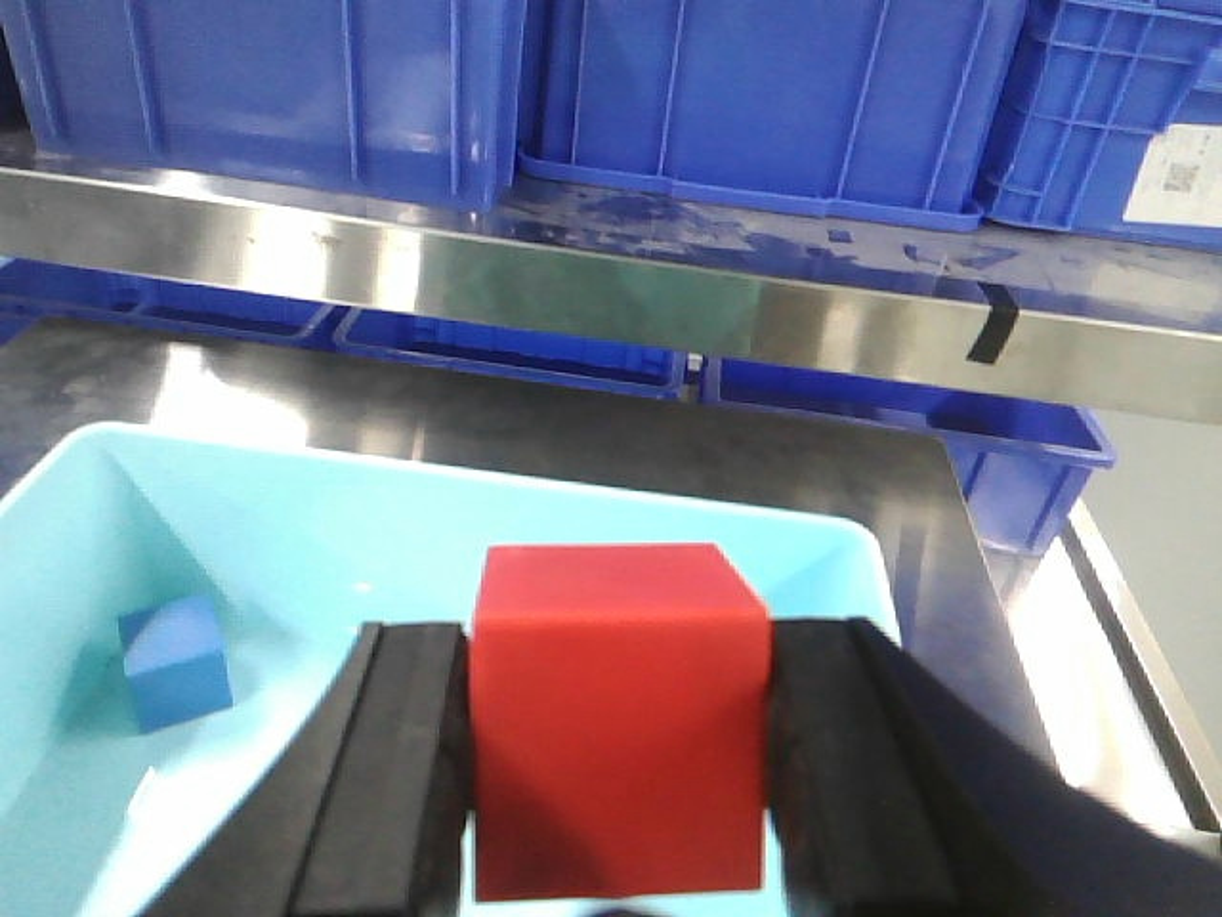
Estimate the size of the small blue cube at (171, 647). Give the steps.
Actual size ≈ 4.6 cm
Opposite edges: (162, 607), (189, 720)
Apparent size = √((189 − 162)² + (720 − 607)²) = 116 px
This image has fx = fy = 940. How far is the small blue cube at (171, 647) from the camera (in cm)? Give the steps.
Distance from the camera = focal length × actual size / apparent size = 940 × 4.6 / 116 = 37.3 cm
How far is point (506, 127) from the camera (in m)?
0.61
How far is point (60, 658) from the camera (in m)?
0.36
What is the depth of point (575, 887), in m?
0.11
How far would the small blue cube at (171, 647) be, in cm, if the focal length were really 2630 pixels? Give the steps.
Distance from the camera = focal length × actual size / apparent size = 2630 × 4.6 / 116 = 104.3 cm
